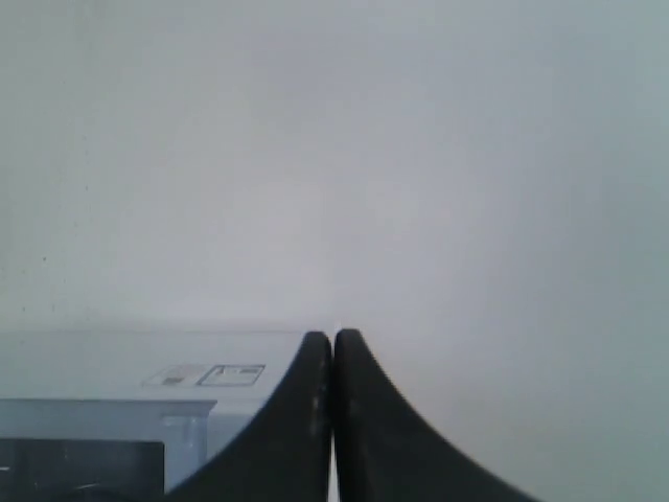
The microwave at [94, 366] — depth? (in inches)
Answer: 19.2 inches
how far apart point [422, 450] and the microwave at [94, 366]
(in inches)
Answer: 19.2 inches
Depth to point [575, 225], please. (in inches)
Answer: 24.9 inches
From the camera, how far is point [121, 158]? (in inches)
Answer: 25.7 inches
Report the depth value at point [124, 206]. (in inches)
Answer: 25.9 inches
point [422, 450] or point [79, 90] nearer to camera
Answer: Point [422, 450]
